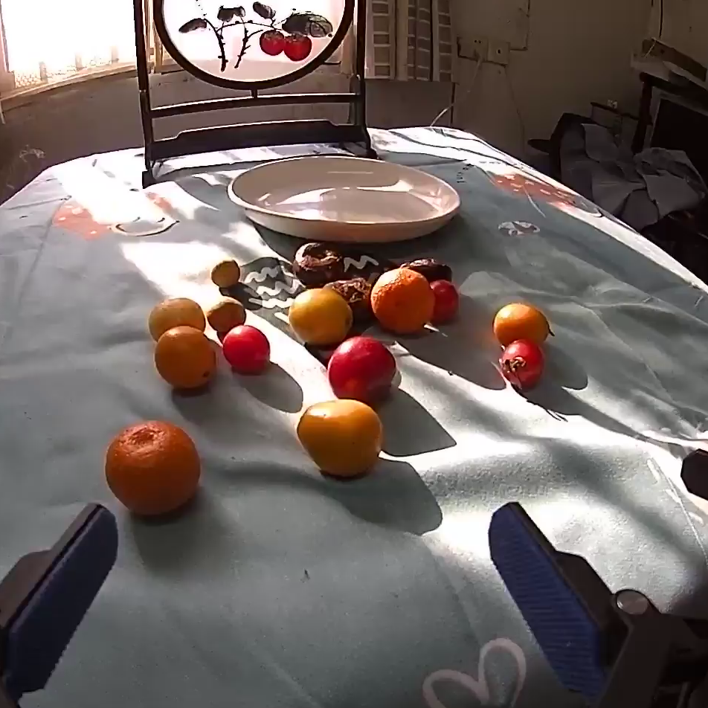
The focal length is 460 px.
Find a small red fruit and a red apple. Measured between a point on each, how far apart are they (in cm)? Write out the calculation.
Small red fruit: at (246, 348), depth ≈ 28.1 cm
Red apple: at (361, 368), depth ≈ 24.8 cm
Offset across the image ≈ 6.8 cm
Depth offset = 28.1 − 24.8 = 3.3 cm
Straight-line distance = √(offset across the image² + depth offset²) = √(6.8² + 3.3²) = 7.6 cm
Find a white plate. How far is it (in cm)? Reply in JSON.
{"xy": [311, 196], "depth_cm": 52.3}
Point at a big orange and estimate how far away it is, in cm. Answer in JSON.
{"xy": [151, 462], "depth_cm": 19.3}
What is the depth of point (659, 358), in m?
0.285
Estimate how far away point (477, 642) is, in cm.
14.5
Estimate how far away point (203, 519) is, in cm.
20.6
